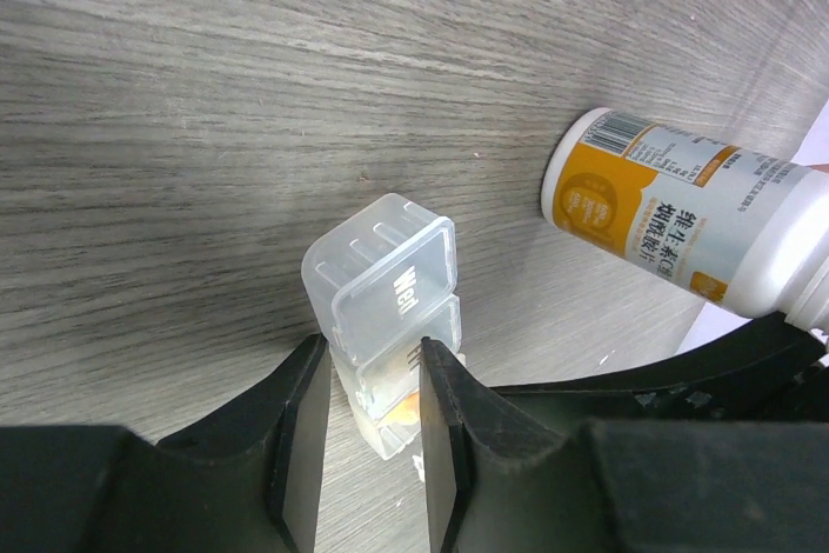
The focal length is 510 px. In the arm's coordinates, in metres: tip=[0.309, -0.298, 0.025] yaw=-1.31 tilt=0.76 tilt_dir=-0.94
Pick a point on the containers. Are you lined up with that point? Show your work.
Containers: pixel (381, 278)
Where the gripper would land, going straight down: (368, 345)
Gap right in the picture ~ -0.006 m (as if seen from straight overhead; perspective puts the point's pixel right of the landing spot)
Gap up in the picture ~ 0.033 m
Picture right, in the arm's axes = (cos(yaw), sin(yaw)) = (cos(-1.31), sin(-1.31)) = (0.258, -0.966)
Picture up, in the arm's axes = (-sin(yaw), cos(yaw)) = (0.966, 0.258)
Move = gap right * picture right + gap up * picture up = -0.006 * (0.258, -0.966) + 0.033 * (0.966, 0.258) = (0.030, 0.014) m
Goal = tip + move = (0.309, -0.298) + (0.030, 0.014) = (0.339, -0.284) m
Length of the move = sqrt(0.030**2 + 0.014**2) = 0.033 m
Lined up (within 0.02 m)? 0.033 >= 0.02, so no
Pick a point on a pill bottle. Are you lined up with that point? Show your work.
Pill bottle: pixel (693, 218)
Where the gripper would land, going straight down: (368, 345)
Gap right in the picture ~ 0.091 m
Gap up in the picture ~ 0.028 m
Picture right, in the arm's axes = (cos(yaw), sin(yaw)) = (cos(-1.31), sin(-1.31)) = (0.258, -0.966)
Picture up, in the arm's axes = (-sin(yaw), cos(yaw)) = (0.966, 0.258)
Move = gap right * picture right + gap up * picture up = 0.091 * (0.258, -0.966) + 0.028 * (0.966, 0.258) = (0.051, -0.081) m
Goal = tip + move = (0.309, -0.298) + (0.051, -0.081) = (0.360, -0.379) m
Length of the move = sqrt(0.051**2 + (-0.081)**2) = 0.096 m
Lined up (within 0.02 m)? 0.096 >= 0.02, so no
